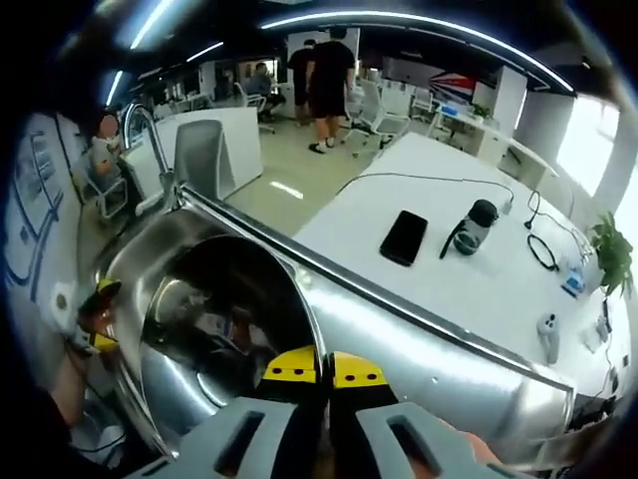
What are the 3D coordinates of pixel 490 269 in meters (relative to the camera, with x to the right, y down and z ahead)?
(0.399, 0.059, 0.402)

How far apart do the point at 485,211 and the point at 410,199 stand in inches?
9.50

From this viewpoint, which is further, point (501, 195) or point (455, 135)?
point (455, 135)

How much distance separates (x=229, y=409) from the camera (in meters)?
0.05

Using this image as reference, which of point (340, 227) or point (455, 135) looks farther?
point (455, 135)

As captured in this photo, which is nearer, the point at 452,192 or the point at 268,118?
the point at 452,192

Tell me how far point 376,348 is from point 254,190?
1922 mm

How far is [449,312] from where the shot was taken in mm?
333

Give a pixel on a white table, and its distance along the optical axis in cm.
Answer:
(439, 180), 66.7 cm

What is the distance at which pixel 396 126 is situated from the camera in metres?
1.82

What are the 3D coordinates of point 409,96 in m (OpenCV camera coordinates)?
(1.817, -3.355, 3.600)

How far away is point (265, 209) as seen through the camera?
1.69 meters

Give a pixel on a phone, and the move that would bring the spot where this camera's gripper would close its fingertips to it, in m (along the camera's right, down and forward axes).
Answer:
(404, 238), offset (0.158, -0.073, 0.321)

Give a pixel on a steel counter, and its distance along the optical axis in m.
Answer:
[428,344], 0.256 m

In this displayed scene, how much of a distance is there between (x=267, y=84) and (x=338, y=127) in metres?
1.82

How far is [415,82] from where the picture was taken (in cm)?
346.5

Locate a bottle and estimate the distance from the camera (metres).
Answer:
(474, 225), 0.381 metres

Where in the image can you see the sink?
(145, 244)

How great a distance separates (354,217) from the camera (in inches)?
19.61

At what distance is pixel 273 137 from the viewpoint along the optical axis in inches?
114.28

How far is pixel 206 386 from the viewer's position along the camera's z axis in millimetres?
139

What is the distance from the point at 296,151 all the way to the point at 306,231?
7.880 ft
